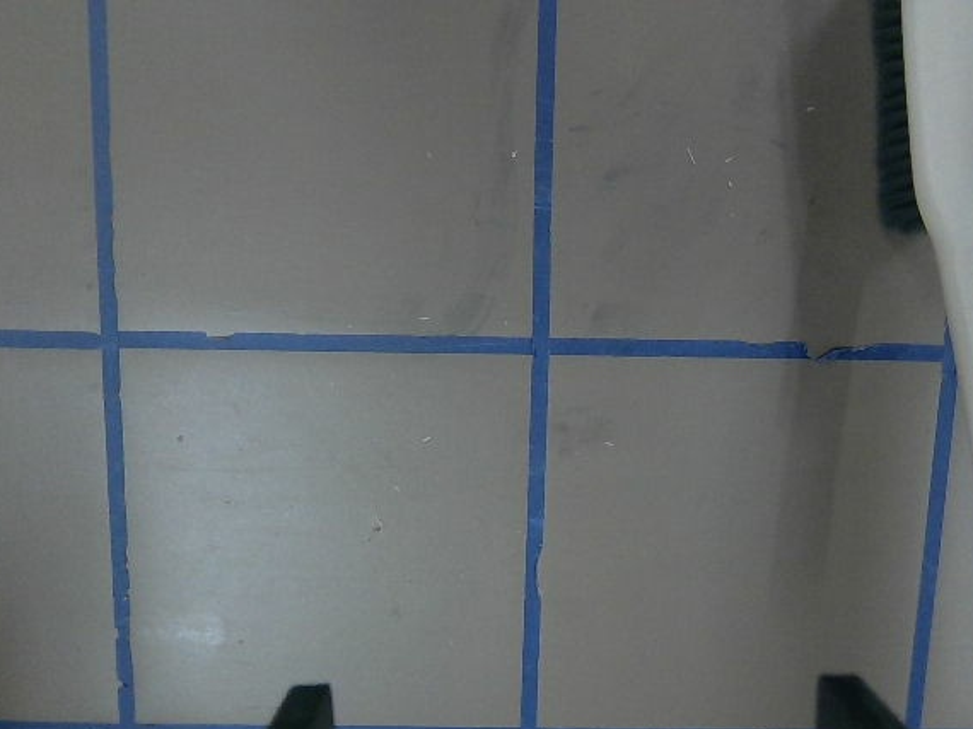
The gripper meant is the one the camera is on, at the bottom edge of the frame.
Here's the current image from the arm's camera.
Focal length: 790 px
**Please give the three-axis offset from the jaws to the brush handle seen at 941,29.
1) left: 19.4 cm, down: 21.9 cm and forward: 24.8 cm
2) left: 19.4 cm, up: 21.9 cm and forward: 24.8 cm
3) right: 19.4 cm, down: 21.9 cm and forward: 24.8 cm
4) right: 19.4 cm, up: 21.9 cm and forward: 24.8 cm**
4) right: 19.4 cm, up: 21.9 cm and forward: 24.8 cm

